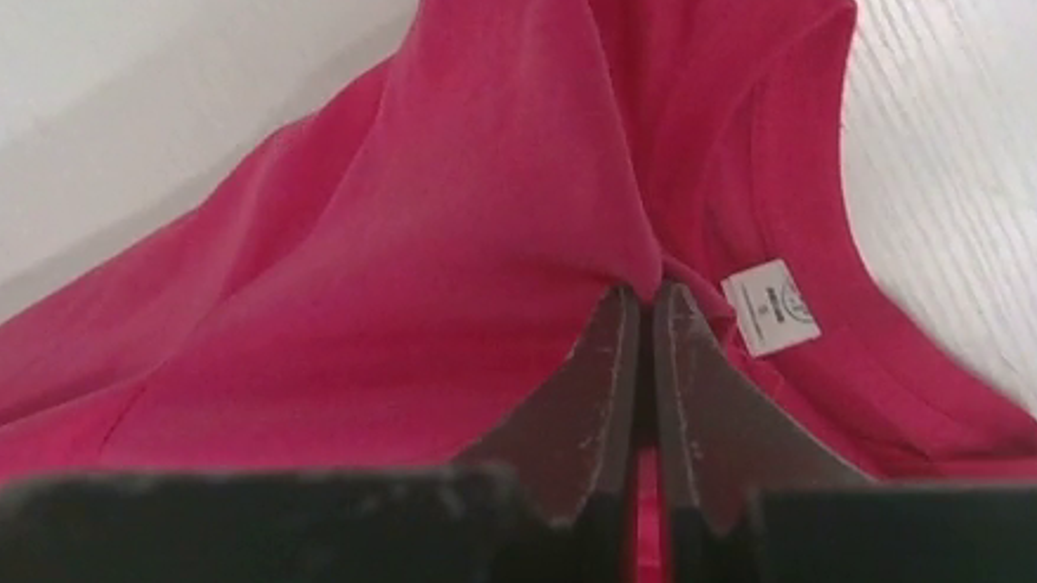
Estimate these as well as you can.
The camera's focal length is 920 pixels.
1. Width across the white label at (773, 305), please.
About 20 mm.
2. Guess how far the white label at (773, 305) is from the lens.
About 277 mm.
